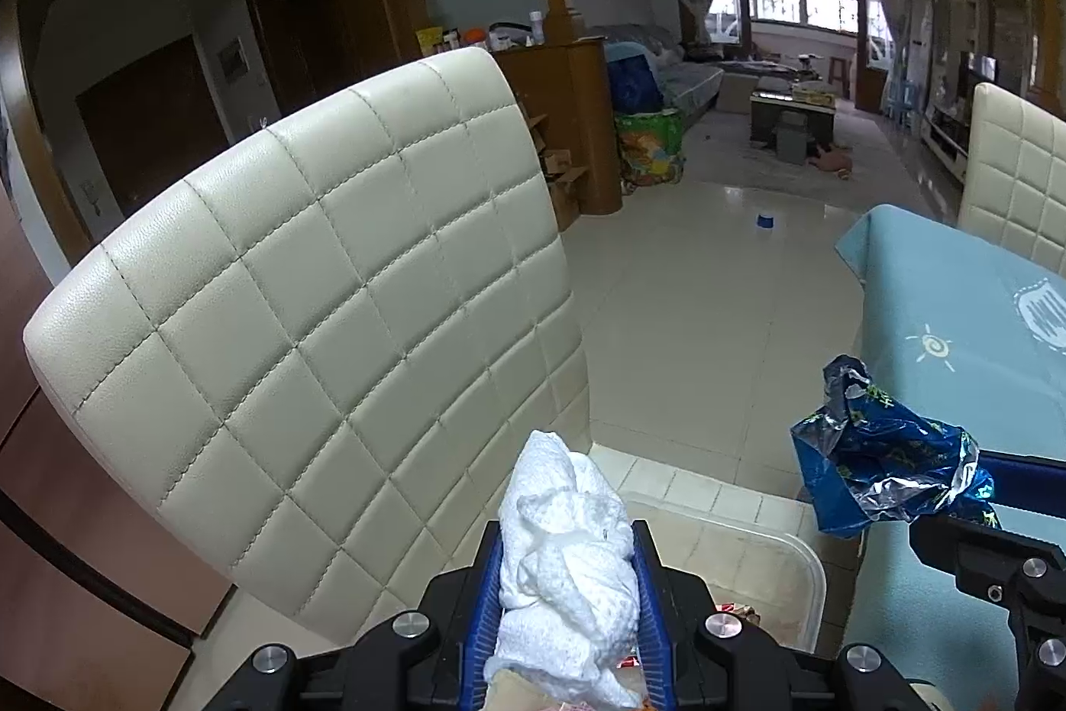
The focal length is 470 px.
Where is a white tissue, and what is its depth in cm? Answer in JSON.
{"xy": [567, 596], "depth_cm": 9.1}
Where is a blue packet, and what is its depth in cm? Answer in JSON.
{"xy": [873, 461], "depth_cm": 11.1}
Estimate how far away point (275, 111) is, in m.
2.206
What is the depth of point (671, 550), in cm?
43.2
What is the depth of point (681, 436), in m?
1.219
